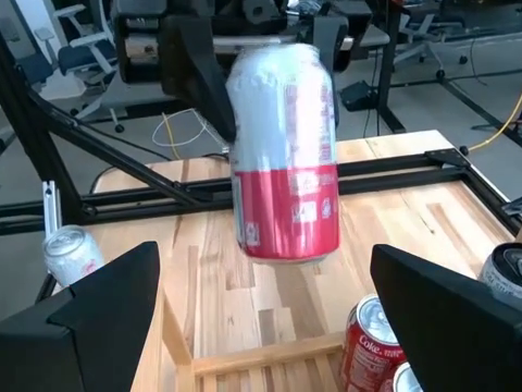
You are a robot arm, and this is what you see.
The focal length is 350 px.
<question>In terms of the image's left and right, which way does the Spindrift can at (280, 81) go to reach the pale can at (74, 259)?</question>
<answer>left</answer>
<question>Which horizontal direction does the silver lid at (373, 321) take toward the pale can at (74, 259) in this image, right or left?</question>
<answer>left</answer>
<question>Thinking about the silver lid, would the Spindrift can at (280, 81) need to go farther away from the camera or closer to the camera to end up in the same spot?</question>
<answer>farther</answer>
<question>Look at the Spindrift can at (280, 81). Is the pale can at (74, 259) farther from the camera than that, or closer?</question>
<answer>farther</answer>
